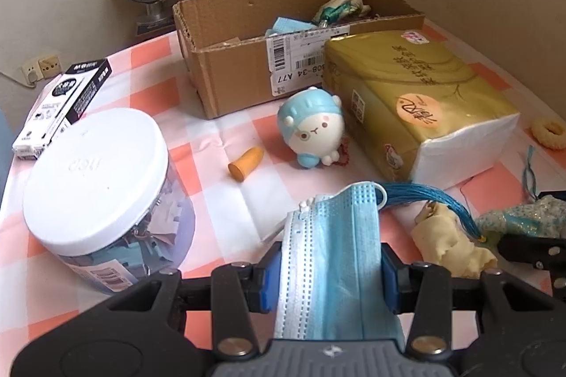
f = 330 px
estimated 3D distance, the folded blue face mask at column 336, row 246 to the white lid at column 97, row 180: 5 inches.
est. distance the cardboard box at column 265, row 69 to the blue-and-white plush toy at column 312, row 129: 3 inches.
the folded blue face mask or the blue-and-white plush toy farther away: The blue-and-white plush toy.
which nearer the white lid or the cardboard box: The white lid.
